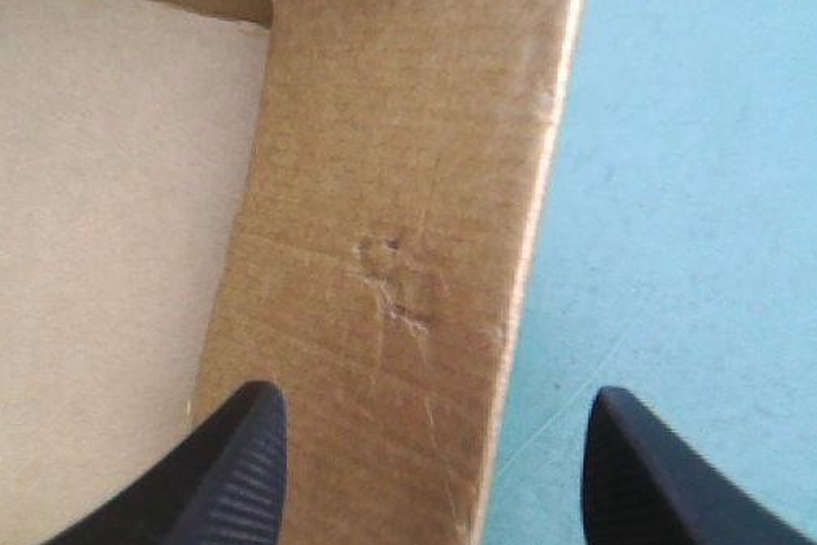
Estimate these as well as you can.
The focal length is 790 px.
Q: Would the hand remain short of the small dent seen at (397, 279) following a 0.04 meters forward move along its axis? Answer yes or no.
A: Yes
